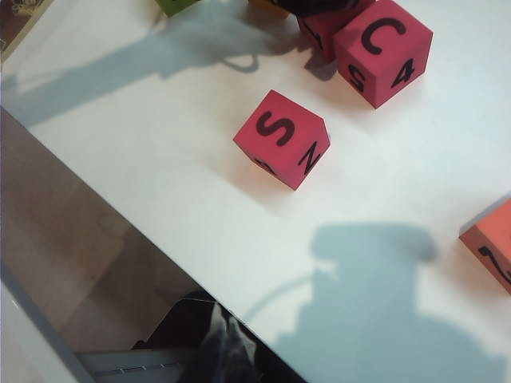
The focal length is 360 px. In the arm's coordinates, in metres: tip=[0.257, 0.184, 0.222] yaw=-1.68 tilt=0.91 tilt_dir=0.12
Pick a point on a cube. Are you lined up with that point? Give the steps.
Cube: pixel (489, 238)
Going straight down, the gripper lands at: (323, 321)
Error right in the image ~ 0.104 m
Error up in the image ~ 0.050 m
Image right, in the arm's axes = (cos(yaw), sin(yaw)) = (cos(-1.68), sin(-1.68)) = (-0.109, -0.994)
Image up, in the arm's axes = (-sin(yaw), cos(yaw)) = (0.994, -0.109)
Move = error right * image right + error up * image up = 0.104 * (-0.109, -0.994) + 0.050 * (0.994, -0.109) = (0.038, -0.109) m
Target = tip + move = (0.257, 0.184) + (0.038, -0.109) = (0.295, 0.075) m
Length of the move = sqrt(0.038**2 + (-0.109)**2) = 0.115 m
Lined up (within 0.02 m)? 0.115 >= 0.02, so no
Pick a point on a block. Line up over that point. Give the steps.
Block: pixel (283, 137)
Going straight down, the gripper lands at: (323, 321)
Error right in the image ~ -0.019 m
Error up in the image ~ 0.129 m
Image right, in the arm's axes = (cos(yaw), sin(yaw)) = (cos(-1.68), sin(-1.68)) = (-0.109, -0.994)
Image up, in the arm's axes = (-sin(yaw), cos(yaw)) = (0.994, -0.109)
Move = error right * image right + error up * image up = -0.019 * (-0.109, -0.994) + 0.129 * (0.994, -0.109) = (0.130, 0.005) m
Target = tip + move = (0.257, 0.184) + (0.130, 0.005) = (0.387, 0.189) m
Length of the move = sqrt(0.130**2 + 0.005**2) = 0.130 m
Lined up before moving (within 0.02 m)? 0.130 >= 0.02, so no
